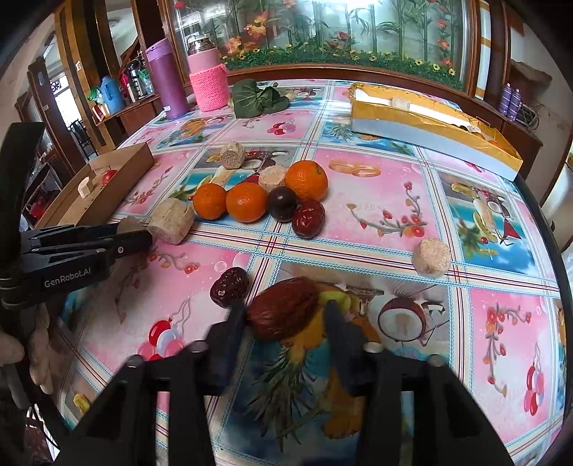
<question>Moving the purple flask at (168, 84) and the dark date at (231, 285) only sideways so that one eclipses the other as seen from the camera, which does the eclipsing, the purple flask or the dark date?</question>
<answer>The dark date.</answer>
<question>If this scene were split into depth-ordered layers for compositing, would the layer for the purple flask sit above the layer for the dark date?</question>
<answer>No.</answer>
